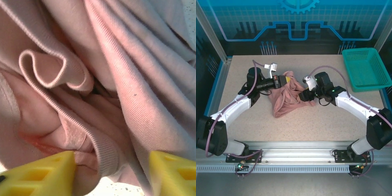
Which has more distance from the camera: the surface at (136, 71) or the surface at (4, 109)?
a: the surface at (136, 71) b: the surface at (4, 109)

b

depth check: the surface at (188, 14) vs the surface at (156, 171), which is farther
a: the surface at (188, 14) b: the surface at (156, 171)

a

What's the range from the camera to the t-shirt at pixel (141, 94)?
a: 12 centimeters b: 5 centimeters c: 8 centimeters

c

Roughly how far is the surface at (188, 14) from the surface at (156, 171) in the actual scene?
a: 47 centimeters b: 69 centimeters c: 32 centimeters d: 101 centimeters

c

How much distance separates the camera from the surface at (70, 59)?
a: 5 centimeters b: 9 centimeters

b

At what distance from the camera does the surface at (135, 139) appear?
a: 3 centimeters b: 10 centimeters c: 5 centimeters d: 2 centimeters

b

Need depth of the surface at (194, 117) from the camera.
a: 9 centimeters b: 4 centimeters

a

